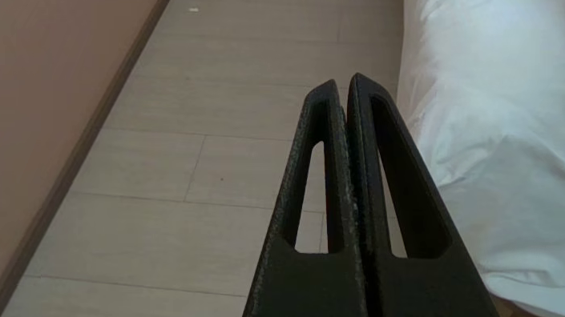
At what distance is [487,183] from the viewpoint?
517 millimetres

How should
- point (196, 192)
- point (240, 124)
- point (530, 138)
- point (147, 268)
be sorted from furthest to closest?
point (240, 124), point (196, 192), point (147, 268), point (530, 138)

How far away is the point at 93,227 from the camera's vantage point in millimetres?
1069

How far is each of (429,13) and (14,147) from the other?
0.748 m

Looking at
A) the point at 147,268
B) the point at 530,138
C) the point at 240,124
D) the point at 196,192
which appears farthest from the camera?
the point at 240,124

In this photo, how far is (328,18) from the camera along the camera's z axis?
5.258 ft

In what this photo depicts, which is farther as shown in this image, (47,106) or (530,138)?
(47,106)

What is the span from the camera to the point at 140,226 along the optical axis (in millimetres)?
1073

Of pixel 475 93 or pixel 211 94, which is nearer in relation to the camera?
pixel 475 93

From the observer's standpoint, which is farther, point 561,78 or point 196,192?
point 196,192

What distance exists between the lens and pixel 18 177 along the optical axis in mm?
964

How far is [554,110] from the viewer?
1.570 ft

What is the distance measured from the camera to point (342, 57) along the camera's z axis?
4.795 feet

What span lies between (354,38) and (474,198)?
3.495ft

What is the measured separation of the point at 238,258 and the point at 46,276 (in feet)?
1.166

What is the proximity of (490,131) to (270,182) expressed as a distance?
0.715 metres

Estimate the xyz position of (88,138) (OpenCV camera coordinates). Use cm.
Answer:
(-44.1, -4.6, 120.0)

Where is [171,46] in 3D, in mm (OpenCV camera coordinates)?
(-319, -326, 1504)

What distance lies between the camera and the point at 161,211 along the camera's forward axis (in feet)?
3.609

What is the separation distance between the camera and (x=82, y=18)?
1.128 meters

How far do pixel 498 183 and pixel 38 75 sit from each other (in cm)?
84.8

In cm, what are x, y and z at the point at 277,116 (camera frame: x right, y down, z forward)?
(-1.0, -10.7, 130.1)

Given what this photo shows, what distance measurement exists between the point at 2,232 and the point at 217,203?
399mm
